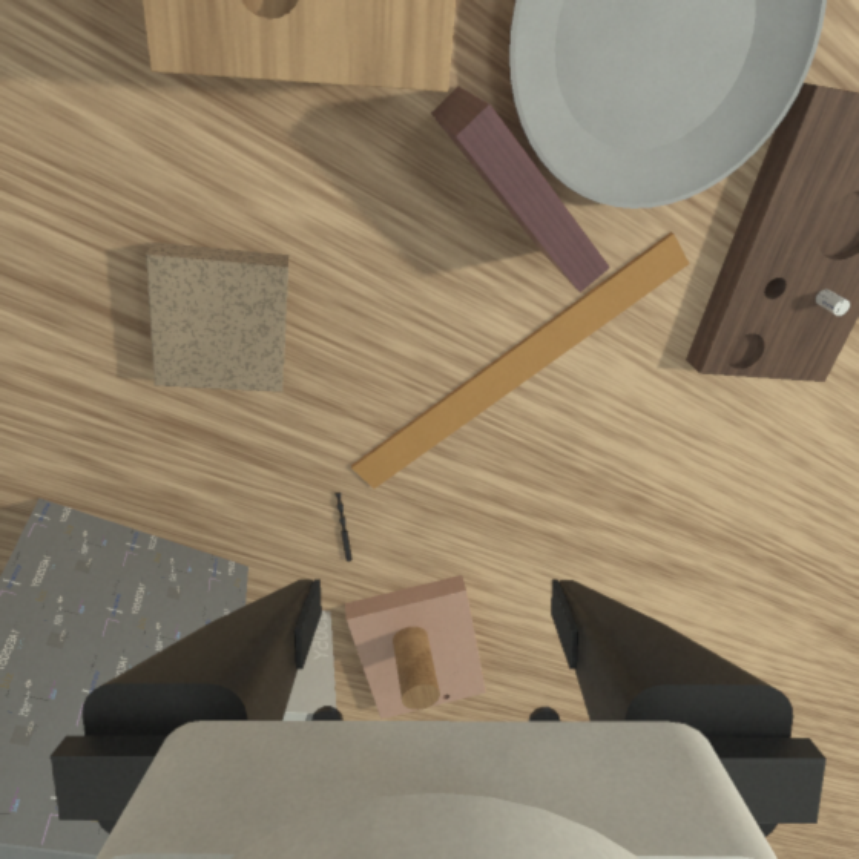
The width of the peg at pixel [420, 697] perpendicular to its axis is 0.030 metres.
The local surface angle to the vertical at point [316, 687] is 0°.
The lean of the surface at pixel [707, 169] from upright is 54°.
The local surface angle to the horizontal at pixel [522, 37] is 36°.
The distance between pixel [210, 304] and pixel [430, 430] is 0.170 metres.
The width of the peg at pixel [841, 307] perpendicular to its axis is 0.011 metres.
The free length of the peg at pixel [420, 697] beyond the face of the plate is 0.057 metres.
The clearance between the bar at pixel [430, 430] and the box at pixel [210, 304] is 0.084 metres.
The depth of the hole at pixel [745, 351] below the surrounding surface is 0.008 metres.
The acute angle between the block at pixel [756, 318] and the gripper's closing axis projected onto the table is 81°.
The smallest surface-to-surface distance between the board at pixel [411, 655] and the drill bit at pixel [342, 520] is 0.048 metres.
